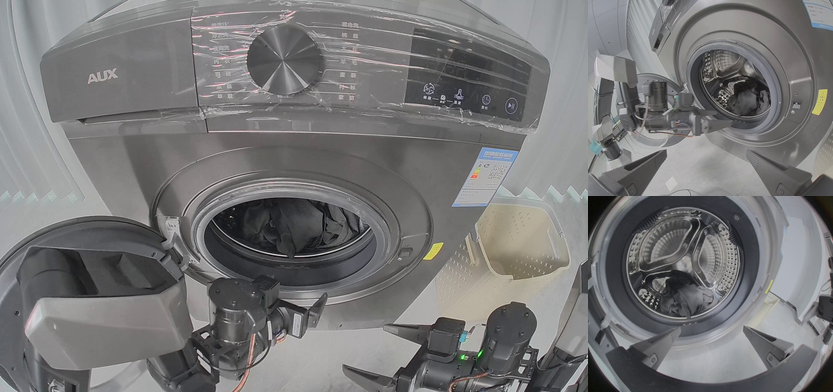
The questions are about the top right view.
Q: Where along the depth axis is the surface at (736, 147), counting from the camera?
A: 39 centimeters
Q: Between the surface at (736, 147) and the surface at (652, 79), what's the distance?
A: 52 centimeters
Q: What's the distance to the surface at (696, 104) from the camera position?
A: 40 centimeters
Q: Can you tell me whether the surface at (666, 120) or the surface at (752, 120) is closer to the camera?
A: the surface at (666, 120)
